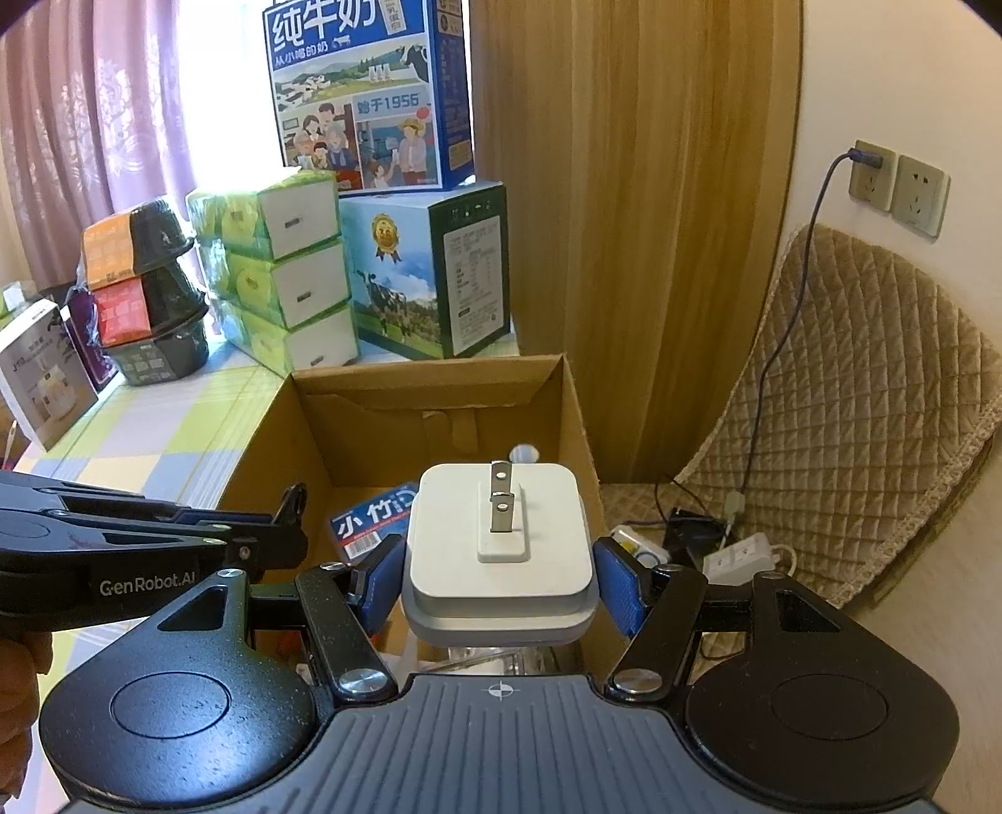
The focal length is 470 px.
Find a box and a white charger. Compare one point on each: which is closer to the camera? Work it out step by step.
Box: at (370, 97), depth ~ 40.4 cm
White charger: at (499, 569), depth ~ 12.2 cm
Compare the depths: 12.2 < 40.4
Closer: white charger
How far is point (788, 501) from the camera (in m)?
0.587
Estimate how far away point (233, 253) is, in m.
0.477
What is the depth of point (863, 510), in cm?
43.4
